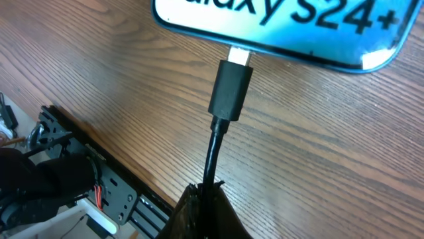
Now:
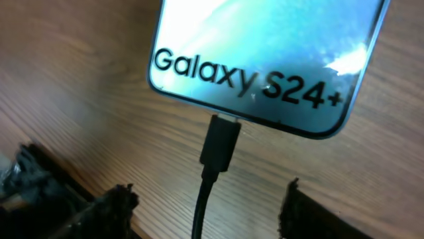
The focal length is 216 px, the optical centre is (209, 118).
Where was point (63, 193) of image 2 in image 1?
[84, 152]
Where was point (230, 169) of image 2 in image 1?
[247, 130]
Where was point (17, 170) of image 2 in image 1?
[41, 130]
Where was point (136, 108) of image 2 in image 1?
[151, 68]
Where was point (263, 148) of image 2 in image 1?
[282, 108]
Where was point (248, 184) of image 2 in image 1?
[264, 145]
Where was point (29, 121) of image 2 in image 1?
[48, 84]
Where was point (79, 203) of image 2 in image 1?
[99, 160]
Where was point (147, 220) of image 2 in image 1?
[163, 179]
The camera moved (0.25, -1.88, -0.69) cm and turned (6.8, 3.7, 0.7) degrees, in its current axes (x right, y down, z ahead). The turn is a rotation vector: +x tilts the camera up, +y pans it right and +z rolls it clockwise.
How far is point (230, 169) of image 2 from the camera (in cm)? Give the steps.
Match in image 1: (247, 130)
Lens distortion: small
Without the rotation = (247, 130) rotated by (-6.8, -3.7, -0.7) degrees = (233, 155)
Disparity in y = 155 - 169 = -14 px
Pixels from centre = 155 - 118 = 37 px
Depth = (focal length * move down - pixels from centre * move ahead) / disparity = (216 * (-1.88) - 37 * (-0.69)) / (-14) = (-406.08 - (-25.53)) / (-14) = -380.55 / (-14) = 27.2 cm
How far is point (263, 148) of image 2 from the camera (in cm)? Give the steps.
Match in image 1: (282, 108)
Lens distortion: small
Without the rotation = (282, 108) rotated by (-6.8, -3.7, -0.7) degrees = (267, 133)
Disparity in y = 133 - 148 = -15 px
Pixels from centre = 133 - 118 = 15 px
Depth = (focal length * move down - pixels from centre * move ahead) / disparity = (216 * (-1.88) - 15 * (-0.69)) / (-15) = (-406.08 - (-10.35)) / (-15) = -395.73 / (-15) = 26.4 cm
